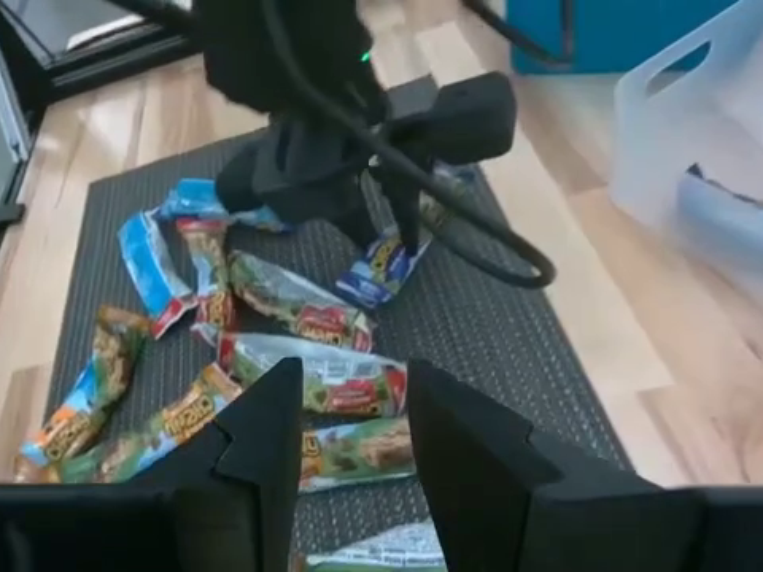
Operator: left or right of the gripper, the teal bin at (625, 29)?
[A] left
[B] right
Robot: B
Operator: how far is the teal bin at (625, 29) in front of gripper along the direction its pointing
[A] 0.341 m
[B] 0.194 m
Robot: A
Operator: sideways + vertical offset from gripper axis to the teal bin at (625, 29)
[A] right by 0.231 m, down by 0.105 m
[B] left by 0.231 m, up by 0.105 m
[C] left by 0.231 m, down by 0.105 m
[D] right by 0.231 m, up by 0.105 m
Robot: D
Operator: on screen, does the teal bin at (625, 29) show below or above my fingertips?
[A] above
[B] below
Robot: A
